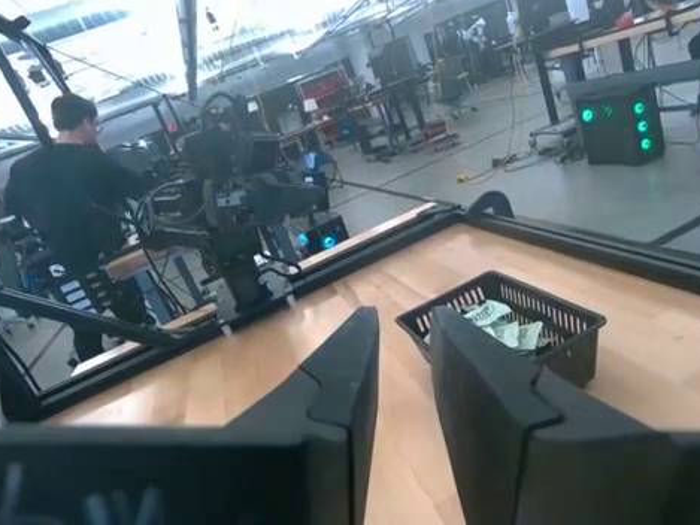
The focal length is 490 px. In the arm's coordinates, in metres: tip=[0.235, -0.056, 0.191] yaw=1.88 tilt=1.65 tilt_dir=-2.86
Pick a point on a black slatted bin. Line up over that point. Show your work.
Black slatted bin: at (572, 322)
Spot straight below the gripper: below the picture
Gap right in the picture ≈ 0.107 m
Gap up in the picture ≈ 0.251 m
Picture right, in the arm's axes = (cos(yaw), sin(yaw)) = (cos(1.88), sin(1.88)) = (-0.304, 0.953)
Picture up, in the arm's axes = (-sin(yaw), cos(yaw)) = (-0.953, -0.304)
Move = gap right · picture right + gap up · picture up = 0.107 · (-0.304, 0.953) + 0.251 · (-0.953, -0.304) = (-0.272, 0.026) m
Target = tip + move = (0.235, -0.056) + (-0.272, 0.026) = (-0.037, -0.030) m
Distance to move = √((-0.272)² + 0.026²) = 0.273 m
Lined up to begin with (within 0.02 m)? 0.273 ≥ 0.02, so no
